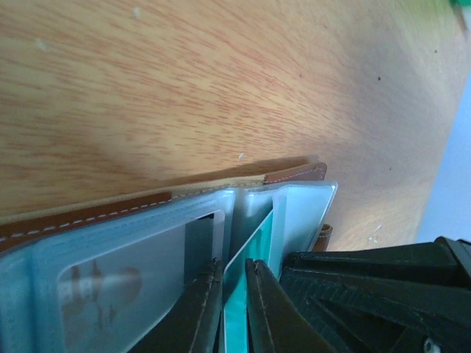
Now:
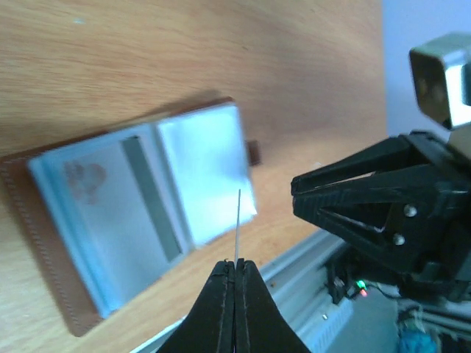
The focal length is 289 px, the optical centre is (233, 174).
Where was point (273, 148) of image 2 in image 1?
[357, 204]
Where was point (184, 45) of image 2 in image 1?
[336, 56]
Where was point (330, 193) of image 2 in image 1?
moved
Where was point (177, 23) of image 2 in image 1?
[340, 25]
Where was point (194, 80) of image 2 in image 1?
[329, 107]
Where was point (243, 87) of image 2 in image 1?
[362, 126]
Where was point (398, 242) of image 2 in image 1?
out of view
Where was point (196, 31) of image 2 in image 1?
[351, 41]
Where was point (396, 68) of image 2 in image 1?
[462, 134]
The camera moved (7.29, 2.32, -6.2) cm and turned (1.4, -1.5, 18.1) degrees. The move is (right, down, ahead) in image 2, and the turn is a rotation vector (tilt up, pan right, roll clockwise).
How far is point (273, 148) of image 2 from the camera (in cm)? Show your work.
In image 1: (357, 204)
Lens distortion: small
With the camera's turn undone = (357, 204) rotated by (-1.4, 1.5, -18.1) degrees = (370, 170)
Disparity in x = 370 - 273 = 97 px
Pixels from centre = 370 - 233 = 137 px
Depth = (focal length * move right - pixels from centre * move ahead) / disparity = (289 * 7.29 - 137 * (-6.2)) / 97 = (2106.81 - (-849.4)) / 97 = 2956.21 / 97 = 30.5 cm
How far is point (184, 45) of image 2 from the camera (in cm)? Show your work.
In image 1: (336, 56)
Lens distortion: small
With the camera's turn undone = (336, 56) rotated by (-1.4, 1.5, -18.1) degrees = (303, 36)
Disparity in x = 303 - 184 = 119 px
Pixels from centre = 303 - 233 = 70 px
Depth = (focal length * move right - pixels from centre * move ahead) / disparity = (289 * 7.29 - 70 * (-6.2)) / 119 = (2106.81 - (-434)) / 119 = 2540.81 / 119 = 21.4 cm
